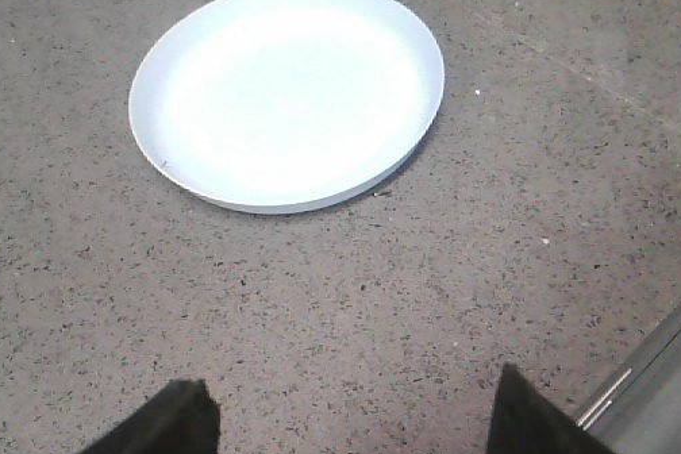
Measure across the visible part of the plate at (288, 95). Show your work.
Real size ≈ 18.1 cm
Edge pixels: (130, 98), (441, 98)
Apparent size = 441 - 130 = 311 px
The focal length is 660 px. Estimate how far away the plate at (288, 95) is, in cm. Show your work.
Distance from the camera = focal length * real size / apparent size = 660 * 18.1 / 311 = 38.4 cm
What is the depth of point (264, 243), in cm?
35.0
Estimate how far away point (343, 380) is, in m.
0.306
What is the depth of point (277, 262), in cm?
34.3
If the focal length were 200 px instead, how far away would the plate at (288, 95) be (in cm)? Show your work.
Distance from the camera = focal length * real size / apparent size = 200 * 18.1 / 311 = 11.6 cm
